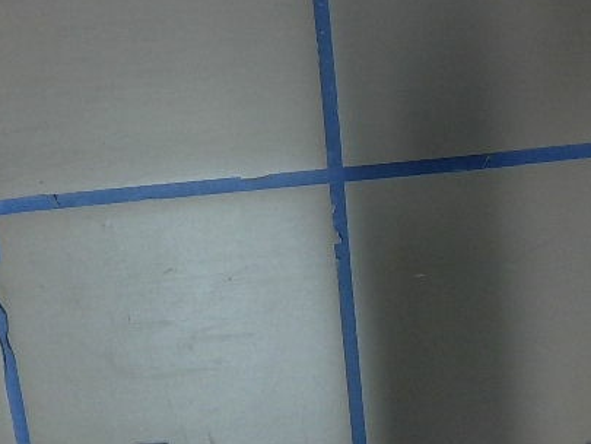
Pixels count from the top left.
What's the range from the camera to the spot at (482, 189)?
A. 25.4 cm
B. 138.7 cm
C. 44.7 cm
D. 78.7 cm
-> C
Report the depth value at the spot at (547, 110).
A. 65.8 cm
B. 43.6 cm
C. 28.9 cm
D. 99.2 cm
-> B
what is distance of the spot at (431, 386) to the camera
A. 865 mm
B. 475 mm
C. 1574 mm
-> B
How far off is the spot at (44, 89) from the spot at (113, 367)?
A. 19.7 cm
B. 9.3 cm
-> A
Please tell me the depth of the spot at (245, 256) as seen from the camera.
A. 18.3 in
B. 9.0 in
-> A
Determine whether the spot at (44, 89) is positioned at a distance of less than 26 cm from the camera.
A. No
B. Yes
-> A
